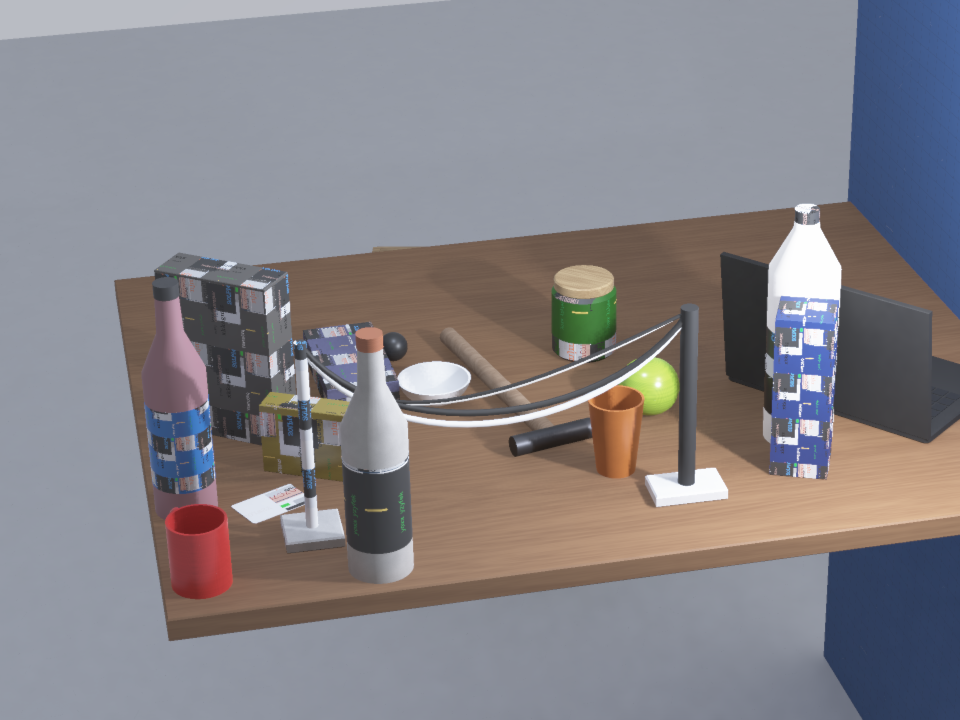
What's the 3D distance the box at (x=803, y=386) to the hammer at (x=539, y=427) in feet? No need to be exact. 1 foot
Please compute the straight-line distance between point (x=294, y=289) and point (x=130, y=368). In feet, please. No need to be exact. 1 foot
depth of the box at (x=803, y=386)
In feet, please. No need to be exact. 9 feet
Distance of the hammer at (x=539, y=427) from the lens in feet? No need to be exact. 9 feet
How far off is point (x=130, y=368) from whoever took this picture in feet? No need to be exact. 10 feet
